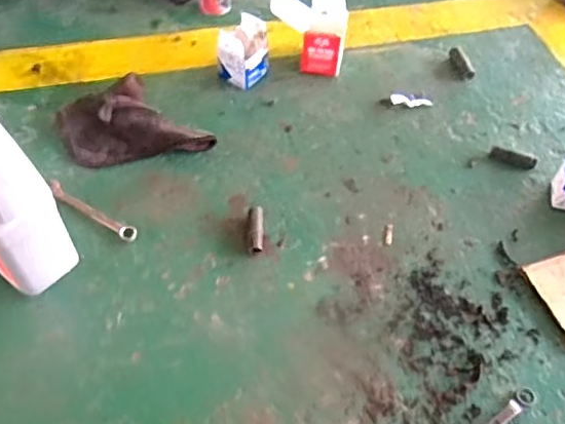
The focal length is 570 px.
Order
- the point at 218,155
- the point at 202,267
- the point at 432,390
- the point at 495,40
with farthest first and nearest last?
the point at 495,40
the point at 218,155
the point at 202,267
the point at 432,390

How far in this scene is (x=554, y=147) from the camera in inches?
40.78

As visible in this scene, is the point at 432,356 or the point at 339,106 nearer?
the point at 432,356

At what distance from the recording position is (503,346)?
0.808 m

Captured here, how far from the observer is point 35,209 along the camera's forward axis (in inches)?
28.20

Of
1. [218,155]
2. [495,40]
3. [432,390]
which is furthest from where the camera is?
[495,40]

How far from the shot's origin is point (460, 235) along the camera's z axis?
0.914 metres

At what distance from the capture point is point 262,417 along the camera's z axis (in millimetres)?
741

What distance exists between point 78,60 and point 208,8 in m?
0.294

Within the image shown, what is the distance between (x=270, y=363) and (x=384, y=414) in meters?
0.165

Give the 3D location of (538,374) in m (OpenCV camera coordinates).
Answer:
(0.351, 0.223, 0.786)

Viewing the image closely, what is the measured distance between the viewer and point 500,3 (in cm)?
125.8

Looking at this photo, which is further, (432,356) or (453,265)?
(453,265)

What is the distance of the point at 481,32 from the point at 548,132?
0.301 meters

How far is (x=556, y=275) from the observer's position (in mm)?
858

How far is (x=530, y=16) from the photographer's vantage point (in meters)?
1.244

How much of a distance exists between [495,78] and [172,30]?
2.156 feet

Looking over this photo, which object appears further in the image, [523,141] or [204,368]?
[523,141]

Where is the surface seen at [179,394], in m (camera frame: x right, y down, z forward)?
(-0.138, 0.244, 0.752)

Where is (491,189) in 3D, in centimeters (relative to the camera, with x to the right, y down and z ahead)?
(35.2, -3.8, 97.3)

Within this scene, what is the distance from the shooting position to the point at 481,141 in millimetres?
1037

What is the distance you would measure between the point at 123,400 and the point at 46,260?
0.220 meters

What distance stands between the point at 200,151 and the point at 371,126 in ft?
1.035
